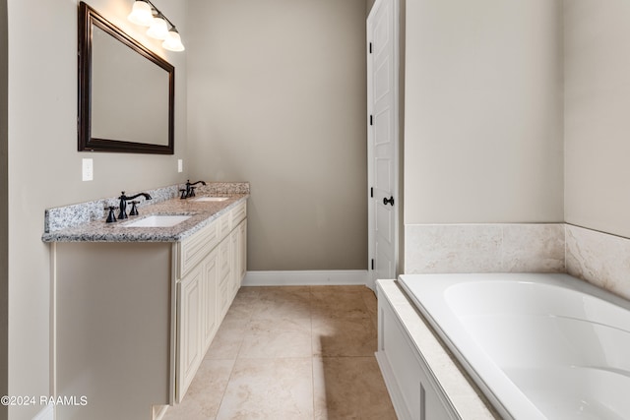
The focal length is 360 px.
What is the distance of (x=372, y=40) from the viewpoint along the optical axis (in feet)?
10.6

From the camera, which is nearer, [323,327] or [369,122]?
[323,327]

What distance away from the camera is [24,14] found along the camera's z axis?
1426mm

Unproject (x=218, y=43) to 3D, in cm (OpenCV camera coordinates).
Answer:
(-93, -159, 348)

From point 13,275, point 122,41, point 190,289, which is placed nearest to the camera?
point 13,275

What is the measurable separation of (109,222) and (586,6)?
2600 mm

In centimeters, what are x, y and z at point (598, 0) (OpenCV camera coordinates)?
(132, -98, 170)

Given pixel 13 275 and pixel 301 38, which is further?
pixel 301 38

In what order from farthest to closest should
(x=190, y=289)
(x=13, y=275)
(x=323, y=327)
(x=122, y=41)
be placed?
(x=323, y=327) → (x=122, y=41) → (x=190, y=289) → (x=13, y=275)

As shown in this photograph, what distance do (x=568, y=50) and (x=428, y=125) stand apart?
82 cm

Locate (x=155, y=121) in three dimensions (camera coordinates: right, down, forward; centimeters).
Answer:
(-120, -66, 272)

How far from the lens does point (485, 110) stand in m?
1.96

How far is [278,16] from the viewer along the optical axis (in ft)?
11.5

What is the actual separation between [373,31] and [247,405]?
118 inches

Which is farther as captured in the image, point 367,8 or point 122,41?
point 367,8

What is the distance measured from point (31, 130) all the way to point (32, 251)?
1.61ft

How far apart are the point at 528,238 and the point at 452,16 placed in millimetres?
1266

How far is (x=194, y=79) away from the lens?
348cm

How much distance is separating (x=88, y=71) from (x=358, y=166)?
7.75 ft

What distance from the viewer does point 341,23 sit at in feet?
11.5

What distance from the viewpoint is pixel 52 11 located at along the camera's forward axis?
160 cm

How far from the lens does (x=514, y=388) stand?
3.36ft

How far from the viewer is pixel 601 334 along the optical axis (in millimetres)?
1494
